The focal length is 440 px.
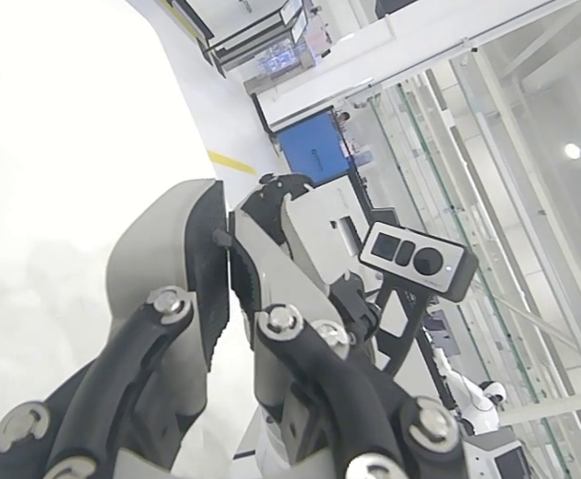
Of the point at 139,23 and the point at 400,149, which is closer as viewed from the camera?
the point at 139,23

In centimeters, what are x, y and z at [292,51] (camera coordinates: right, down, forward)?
(1.3, -195.9, 421.2)

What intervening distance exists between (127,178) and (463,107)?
18.941 feet

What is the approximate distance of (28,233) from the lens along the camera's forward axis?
23.6 cm

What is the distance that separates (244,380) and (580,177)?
17.151 ft

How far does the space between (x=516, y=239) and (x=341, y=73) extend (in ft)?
10.193

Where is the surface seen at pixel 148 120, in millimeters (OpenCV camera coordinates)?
(-175, -146, 478)

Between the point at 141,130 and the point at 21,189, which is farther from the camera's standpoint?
the point at 141,130

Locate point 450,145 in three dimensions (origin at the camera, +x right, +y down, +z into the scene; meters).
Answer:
(1.968, -1.207, 5.490)

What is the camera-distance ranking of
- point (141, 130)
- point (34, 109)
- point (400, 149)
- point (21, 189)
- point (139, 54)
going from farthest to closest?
point (400, 149)
point (139, 54)
point (141, 130)
point (34, 109)
point (21, 189)

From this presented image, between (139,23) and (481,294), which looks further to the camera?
(481,294)

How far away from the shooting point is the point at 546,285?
5.569 metres

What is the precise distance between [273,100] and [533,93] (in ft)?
9.341

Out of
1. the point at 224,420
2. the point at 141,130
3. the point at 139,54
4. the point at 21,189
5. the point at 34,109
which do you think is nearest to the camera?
the point at 21,189

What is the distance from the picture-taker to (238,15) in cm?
341.9

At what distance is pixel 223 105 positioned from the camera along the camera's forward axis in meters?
3.345

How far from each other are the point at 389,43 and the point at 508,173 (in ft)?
7.575

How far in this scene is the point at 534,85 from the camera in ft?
15.728

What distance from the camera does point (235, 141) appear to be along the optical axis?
3.264m

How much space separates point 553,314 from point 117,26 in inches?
242.98

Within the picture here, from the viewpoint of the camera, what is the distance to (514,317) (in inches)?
223.44

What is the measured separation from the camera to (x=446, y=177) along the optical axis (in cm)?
553.0

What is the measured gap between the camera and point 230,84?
3903 millimetres
